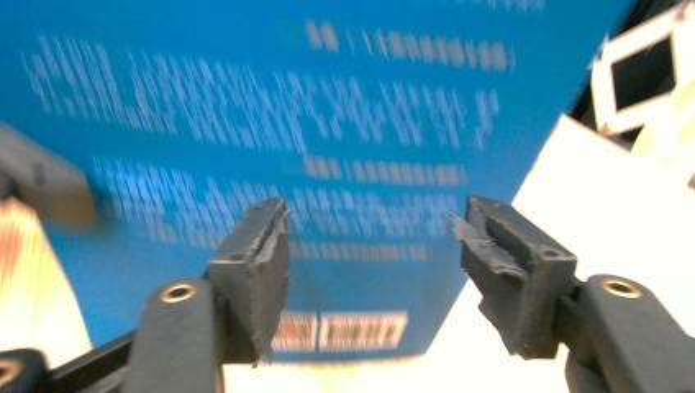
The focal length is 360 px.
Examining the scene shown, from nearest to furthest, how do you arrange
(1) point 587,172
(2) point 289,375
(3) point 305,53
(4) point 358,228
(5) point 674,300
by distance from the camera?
1. (3) point 305,53
2. (4) point 358,228
3. (2) point 289,375
4. (5) point 674,300
5. (1) point 587,172

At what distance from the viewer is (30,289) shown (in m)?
0.20

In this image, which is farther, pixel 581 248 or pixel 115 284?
pixel 581 248

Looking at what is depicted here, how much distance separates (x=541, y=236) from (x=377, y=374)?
0.471 feet

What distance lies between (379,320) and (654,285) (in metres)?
0.23

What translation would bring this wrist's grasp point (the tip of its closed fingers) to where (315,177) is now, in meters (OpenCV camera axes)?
(-0.019, -0.013, 0.008)

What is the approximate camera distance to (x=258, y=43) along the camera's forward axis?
9.5cm

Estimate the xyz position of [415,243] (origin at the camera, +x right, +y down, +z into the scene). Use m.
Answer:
(0.027, 0.019, 0.141)

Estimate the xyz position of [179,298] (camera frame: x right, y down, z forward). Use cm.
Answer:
(-3.1, 1.9, 6.5)

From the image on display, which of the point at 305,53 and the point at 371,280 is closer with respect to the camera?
the point at 305,53

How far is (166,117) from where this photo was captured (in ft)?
0.34

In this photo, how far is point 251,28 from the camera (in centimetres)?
9.3

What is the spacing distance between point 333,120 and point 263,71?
0.97 inches

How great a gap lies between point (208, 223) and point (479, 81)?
0.332 ft

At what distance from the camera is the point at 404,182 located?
0.12 meters

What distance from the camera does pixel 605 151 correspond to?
15.92 inches

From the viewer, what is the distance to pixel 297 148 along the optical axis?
11.3 cm

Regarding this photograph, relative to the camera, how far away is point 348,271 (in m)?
0.15

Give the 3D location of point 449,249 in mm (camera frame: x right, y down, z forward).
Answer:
(42, 22, 146)

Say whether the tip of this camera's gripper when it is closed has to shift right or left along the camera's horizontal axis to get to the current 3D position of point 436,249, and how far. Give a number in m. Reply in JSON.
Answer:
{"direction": "right", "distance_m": 0.028}

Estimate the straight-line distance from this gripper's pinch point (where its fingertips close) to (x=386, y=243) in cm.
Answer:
3.1

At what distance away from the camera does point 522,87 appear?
109mm

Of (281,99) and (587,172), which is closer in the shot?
(281,99)

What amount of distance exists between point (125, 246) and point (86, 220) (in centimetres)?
2.3

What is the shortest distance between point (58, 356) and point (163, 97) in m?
0.16

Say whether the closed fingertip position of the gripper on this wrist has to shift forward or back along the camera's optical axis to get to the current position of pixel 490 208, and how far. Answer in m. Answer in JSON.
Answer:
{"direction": "back", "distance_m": 0.023}

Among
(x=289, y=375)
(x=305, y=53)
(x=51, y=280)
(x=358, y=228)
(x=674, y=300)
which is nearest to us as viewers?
(x=305, y=53)
